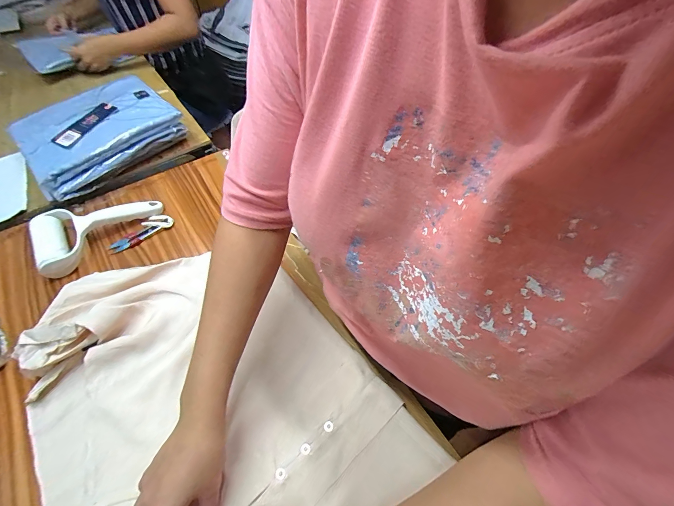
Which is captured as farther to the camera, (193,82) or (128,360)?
(193,82)

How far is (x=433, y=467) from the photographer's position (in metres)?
0.34

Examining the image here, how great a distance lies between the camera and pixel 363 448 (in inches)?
14.09

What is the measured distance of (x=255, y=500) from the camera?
32.8cm

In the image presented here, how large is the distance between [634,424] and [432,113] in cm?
19.8

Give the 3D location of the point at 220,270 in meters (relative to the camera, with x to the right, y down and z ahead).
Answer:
(-0.117, 0.018, 0.314)

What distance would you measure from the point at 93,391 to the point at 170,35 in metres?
0.97

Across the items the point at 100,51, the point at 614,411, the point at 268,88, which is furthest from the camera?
the point at 100,51

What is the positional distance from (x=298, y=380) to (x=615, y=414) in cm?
31.5

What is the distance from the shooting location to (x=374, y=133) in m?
0.18

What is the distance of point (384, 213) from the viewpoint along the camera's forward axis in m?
0.20

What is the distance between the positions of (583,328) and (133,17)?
1.21m

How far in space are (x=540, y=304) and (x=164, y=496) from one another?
1.114 ft

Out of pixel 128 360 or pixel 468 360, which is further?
pixel 128 360

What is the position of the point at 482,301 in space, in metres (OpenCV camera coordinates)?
(0.074, 0.025, 0.160)

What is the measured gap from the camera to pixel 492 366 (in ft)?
0.57

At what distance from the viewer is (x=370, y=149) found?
0.18m

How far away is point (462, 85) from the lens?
0.14 metres

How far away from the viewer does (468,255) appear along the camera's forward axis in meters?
0.15

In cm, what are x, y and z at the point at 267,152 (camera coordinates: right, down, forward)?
(-6.0, -8.6, 26.8)

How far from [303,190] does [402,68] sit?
99 mm

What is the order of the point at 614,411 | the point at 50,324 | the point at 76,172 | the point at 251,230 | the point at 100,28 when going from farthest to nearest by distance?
1. the point at 100,28
2. the point at 76,172
3. the point at 50,324
4. the point at 251,230
5. the point at 614,411

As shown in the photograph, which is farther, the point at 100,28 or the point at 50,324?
the point at 100,28
